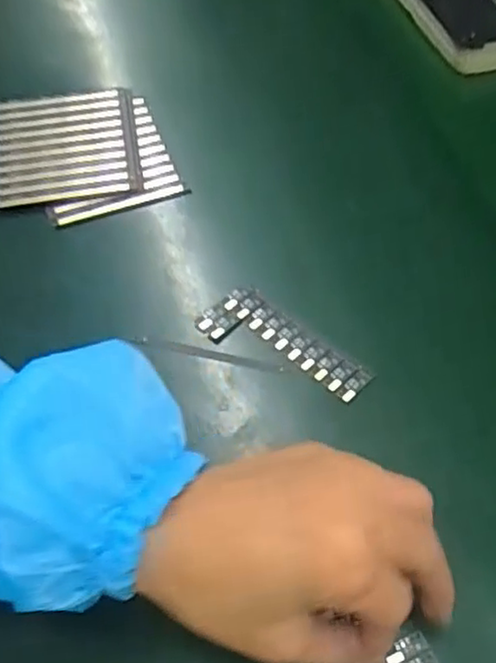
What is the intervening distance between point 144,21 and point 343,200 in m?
0.373

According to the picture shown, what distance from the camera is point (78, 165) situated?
555 millimetres

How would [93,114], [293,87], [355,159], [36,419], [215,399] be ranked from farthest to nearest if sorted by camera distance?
[355,159] → [293,87] → [93,114] → [215,399] → [36,419]

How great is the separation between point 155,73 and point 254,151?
0.168 metres

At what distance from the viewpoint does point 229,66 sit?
35.44 inches

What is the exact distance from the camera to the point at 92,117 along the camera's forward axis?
1.683ft

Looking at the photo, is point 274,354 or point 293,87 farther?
point 293,87

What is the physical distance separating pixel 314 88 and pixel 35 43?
0.379m

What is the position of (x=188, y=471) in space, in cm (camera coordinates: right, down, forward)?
(-2.1, 5.4, 24.3)

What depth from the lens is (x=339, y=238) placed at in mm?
1099

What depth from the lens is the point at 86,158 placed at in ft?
1.801

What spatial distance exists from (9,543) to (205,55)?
2.548ft

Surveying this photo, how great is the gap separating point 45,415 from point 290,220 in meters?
0.902

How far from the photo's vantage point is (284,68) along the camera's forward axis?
35.41 inches

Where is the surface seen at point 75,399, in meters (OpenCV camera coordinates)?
(-0.059, 0.026, 0.240)

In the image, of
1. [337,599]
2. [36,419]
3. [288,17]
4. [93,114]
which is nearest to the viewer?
[337,599]

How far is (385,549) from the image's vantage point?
0.221 metres

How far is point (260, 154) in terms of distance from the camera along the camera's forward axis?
3.352ft

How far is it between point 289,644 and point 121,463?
0.090 metres

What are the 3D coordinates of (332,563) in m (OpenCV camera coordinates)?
(0.028, 0.077, 0.204)

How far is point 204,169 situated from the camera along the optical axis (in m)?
1.049

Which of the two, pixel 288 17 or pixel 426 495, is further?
pixel 288 17

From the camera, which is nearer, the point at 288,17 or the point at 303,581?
the point at 303,581
